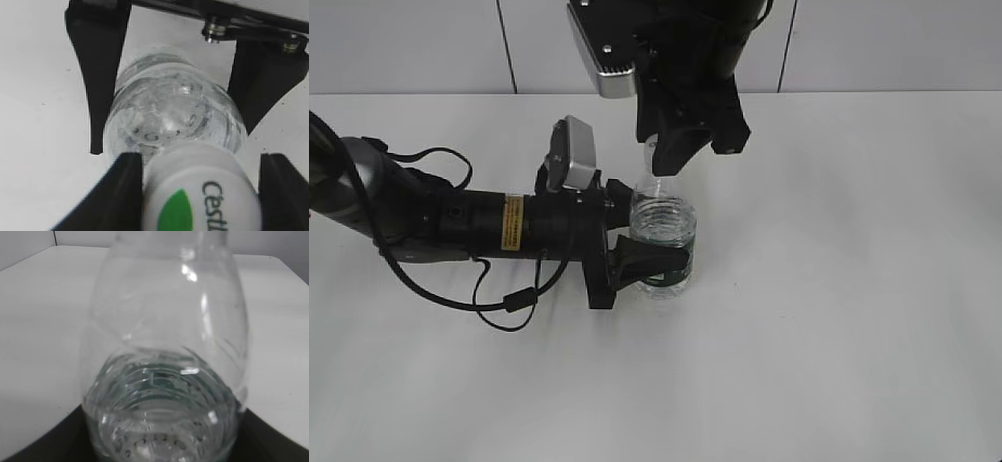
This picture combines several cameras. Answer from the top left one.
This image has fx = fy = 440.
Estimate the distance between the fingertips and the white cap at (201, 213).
17mm
